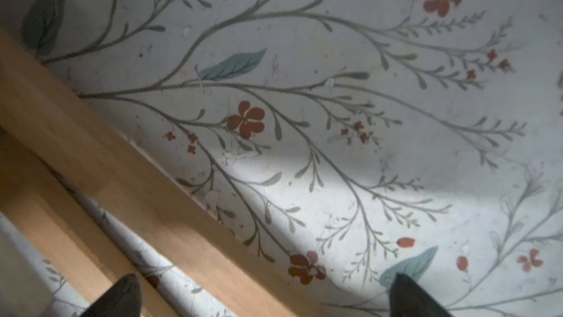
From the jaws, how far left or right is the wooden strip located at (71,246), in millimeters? 85 mm left
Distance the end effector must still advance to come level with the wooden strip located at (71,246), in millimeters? About 22 mm
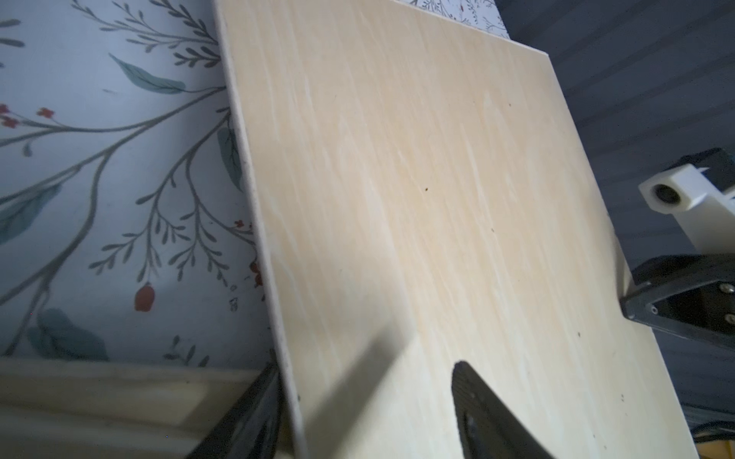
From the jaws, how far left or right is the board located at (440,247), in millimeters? 39 mm right
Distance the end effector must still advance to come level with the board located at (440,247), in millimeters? About 54 mm
